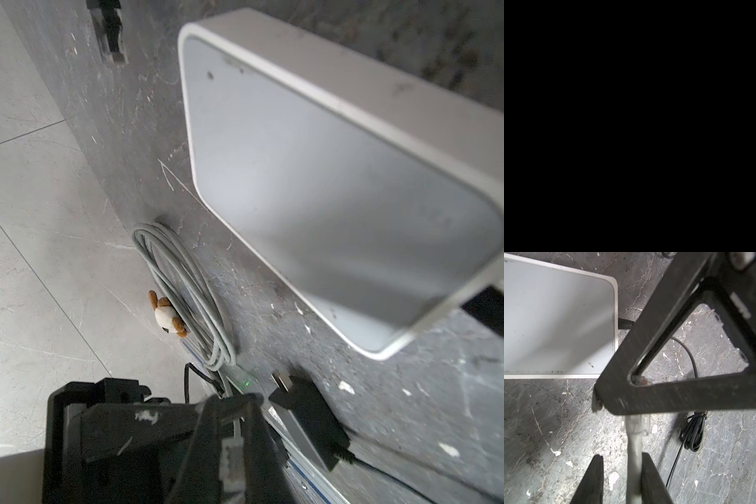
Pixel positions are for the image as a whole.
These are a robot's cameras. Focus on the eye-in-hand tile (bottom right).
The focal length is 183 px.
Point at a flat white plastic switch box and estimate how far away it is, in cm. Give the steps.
Location: (523, 321)
Opposite edges: (520, 378), (528, 258)
Size in the image = √((528 - 520)² + (378 - 258)²) = 120 px
True size ≈ 6.9 cm
Depth = focal length · true size / size in the image = 183 · 6.9 / 120 = 10.5 cm
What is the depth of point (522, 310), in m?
0.109
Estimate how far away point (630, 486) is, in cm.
7.9
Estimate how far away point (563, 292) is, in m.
0.120
